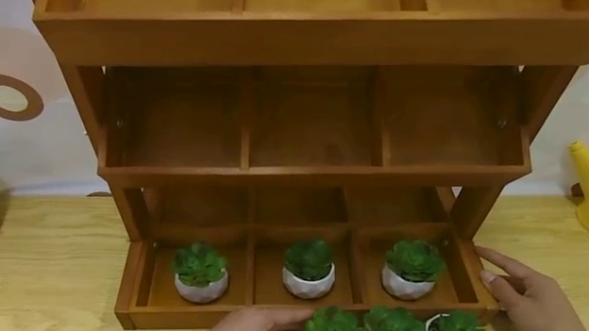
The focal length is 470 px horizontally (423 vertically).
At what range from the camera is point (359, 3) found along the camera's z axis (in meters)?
0.40

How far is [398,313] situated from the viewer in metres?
0.48

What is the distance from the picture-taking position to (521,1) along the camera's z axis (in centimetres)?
40.7

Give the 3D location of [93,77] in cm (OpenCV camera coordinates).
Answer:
(-18.8, -9.0, 44.4)

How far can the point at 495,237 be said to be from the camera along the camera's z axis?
0.64 meters

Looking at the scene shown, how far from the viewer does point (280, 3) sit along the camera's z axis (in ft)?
1.29

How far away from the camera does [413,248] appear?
0.55 meters

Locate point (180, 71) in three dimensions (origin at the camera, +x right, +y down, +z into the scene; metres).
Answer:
(-0.116, -0.105, 0.490)

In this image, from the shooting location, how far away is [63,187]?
670 mm

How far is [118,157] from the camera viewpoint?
47.4 cm

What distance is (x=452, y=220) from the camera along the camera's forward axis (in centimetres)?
60.1

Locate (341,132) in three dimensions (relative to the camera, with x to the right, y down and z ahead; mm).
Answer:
(48, -35, 485)
